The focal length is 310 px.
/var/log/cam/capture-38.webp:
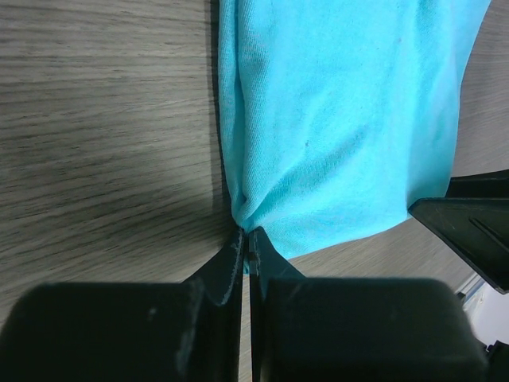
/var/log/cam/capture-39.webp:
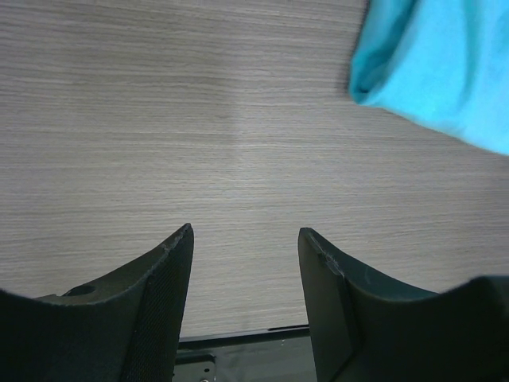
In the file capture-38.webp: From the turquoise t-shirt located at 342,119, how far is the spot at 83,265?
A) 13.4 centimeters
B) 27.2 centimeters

A

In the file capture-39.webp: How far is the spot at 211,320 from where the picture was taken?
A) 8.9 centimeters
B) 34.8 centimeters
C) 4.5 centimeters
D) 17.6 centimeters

B

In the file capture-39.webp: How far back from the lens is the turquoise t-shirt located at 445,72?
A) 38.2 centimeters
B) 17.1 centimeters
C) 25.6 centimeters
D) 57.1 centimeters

C

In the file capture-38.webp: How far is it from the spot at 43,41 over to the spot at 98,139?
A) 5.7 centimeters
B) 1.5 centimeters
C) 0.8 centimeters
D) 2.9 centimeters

D

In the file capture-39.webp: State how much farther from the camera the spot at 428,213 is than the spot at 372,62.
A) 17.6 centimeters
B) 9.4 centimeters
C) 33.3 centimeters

B

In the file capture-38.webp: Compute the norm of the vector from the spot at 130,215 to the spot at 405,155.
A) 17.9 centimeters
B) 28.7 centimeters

A

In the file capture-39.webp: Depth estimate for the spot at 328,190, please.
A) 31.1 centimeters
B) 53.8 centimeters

A

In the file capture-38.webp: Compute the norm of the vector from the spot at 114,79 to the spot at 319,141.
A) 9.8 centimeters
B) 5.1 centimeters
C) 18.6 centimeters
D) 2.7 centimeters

A

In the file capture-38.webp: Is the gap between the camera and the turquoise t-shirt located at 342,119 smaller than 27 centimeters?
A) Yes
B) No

A

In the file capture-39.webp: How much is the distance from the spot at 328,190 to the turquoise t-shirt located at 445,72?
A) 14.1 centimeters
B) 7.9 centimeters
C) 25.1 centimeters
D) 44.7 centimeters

A

